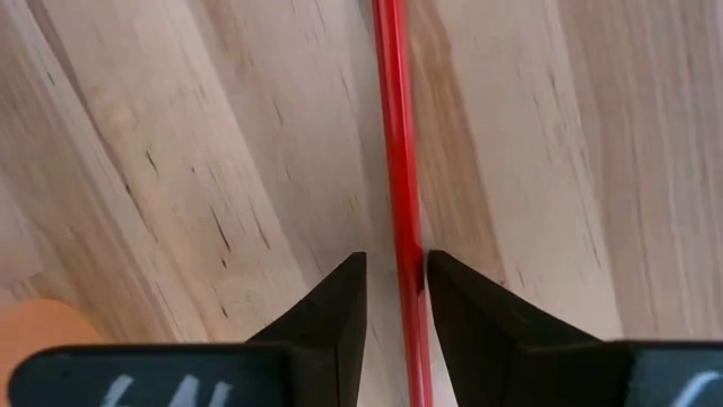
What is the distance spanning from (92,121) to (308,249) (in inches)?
3.08

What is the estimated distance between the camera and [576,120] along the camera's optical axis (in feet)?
0.303

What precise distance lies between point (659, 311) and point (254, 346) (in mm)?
119

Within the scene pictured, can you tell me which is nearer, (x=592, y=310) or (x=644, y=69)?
(x=644, y=69)

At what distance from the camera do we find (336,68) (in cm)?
9.7

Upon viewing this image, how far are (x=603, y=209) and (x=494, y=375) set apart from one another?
0.196ft

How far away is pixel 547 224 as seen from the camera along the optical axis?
4.00 inches

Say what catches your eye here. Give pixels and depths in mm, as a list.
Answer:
- thin red wooden pencil [394, 135]: 97 mm

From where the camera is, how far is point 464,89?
9.4 cm

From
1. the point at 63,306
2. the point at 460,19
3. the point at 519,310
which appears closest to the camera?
the point at 519,310

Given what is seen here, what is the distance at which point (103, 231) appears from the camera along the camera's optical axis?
4.90 inches

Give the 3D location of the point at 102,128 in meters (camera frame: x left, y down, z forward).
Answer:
(0.083, -0.023, 0.113)

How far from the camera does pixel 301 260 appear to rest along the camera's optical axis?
11.7cm

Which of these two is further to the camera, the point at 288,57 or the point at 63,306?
the point at 63,306

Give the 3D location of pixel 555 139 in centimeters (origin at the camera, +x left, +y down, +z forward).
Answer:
(-4.9, -1.7, 9.5)

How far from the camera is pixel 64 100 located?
0.367ft

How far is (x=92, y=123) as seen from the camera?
4.44 inches
